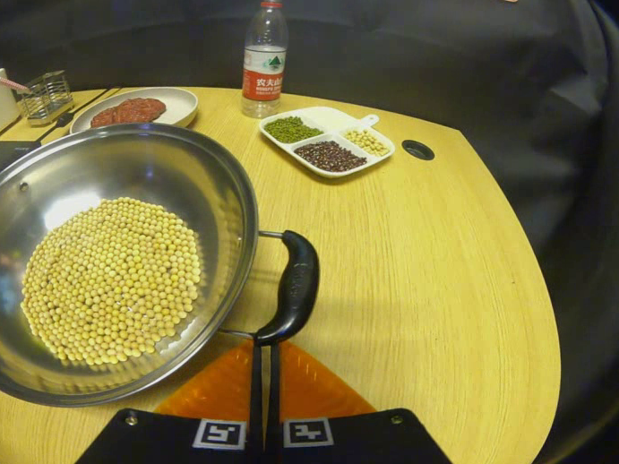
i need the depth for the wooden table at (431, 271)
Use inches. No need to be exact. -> 10 in
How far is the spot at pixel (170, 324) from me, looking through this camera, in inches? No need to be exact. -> 7 in
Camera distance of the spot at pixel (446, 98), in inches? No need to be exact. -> 19 in
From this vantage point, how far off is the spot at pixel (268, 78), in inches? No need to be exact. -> 14 in
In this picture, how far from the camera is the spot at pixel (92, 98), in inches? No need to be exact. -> 17 in
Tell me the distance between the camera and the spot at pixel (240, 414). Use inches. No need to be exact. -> 3 in
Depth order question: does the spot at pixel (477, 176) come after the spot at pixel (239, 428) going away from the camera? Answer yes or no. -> yes
